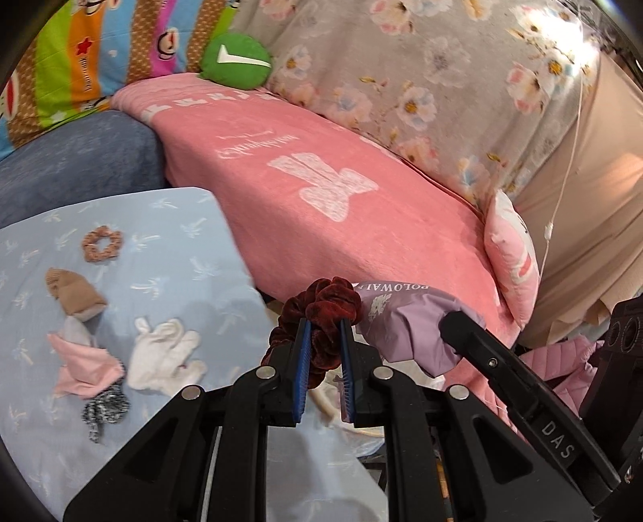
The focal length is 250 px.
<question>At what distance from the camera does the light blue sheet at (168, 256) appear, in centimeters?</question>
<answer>31.5 centimeters.</answer>
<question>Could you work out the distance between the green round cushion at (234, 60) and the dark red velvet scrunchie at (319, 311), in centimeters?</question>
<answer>122.3 centimeters.</answer>
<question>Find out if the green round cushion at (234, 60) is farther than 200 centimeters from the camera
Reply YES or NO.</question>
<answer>NO.</answer>
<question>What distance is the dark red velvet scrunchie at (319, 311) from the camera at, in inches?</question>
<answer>4.7 inches.</answer>
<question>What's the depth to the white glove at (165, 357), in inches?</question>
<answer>8.4 inches.</answer>
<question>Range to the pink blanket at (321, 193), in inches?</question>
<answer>19.9 inches.</answer>
